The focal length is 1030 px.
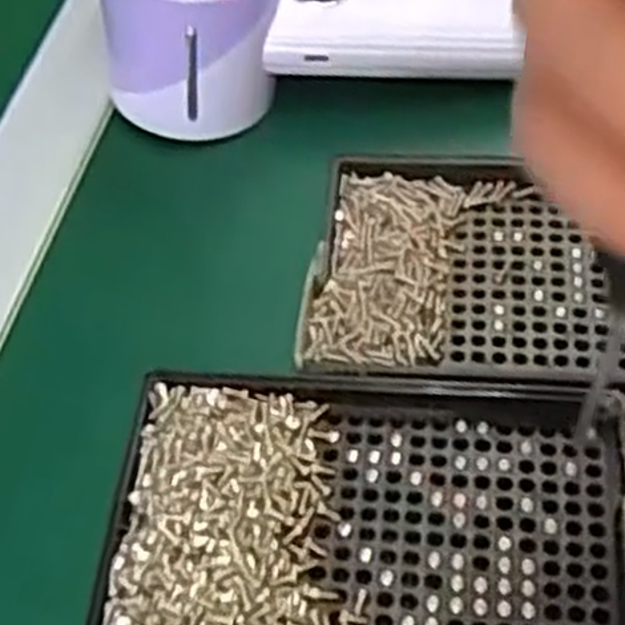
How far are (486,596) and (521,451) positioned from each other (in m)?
0.045

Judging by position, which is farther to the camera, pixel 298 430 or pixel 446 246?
pixel 446 246

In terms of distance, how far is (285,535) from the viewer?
270mm

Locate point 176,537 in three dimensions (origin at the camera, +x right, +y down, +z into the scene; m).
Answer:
(-0.036, 0.059, 0.266)

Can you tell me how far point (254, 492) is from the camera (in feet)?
0.906

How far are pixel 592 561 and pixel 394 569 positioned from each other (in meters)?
0.052

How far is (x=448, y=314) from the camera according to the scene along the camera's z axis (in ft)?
1.038

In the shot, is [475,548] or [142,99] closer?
[475,548]

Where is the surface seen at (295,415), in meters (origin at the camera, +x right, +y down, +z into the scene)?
(-0.005, 0.029, 0.292)

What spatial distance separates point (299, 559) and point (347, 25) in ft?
0.645

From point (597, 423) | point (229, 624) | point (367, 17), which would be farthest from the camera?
point (367, 17)

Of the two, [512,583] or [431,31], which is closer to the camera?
[512,583]

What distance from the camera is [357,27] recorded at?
37.2 cm

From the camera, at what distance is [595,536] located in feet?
0.878

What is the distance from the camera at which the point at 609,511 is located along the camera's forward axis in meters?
0.271

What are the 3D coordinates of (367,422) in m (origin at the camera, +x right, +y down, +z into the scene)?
(0.016, 0.032, 0.294)

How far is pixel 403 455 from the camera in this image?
0.286 meters

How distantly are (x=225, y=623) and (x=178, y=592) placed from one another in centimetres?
1.5

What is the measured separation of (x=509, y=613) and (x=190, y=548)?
84mm

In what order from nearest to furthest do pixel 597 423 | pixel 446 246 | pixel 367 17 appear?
pixel 597 423 → pixel 446 246 → pixel 367 17

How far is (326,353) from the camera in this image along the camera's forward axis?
30.4cm

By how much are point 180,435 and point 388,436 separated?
59mm

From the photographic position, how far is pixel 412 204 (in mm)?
343
